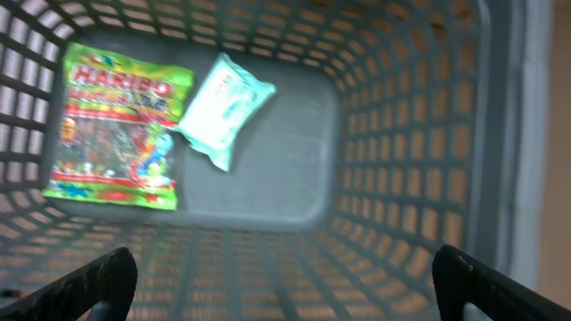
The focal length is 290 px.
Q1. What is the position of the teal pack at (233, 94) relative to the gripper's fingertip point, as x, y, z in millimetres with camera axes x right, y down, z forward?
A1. (-65, -116, 264)

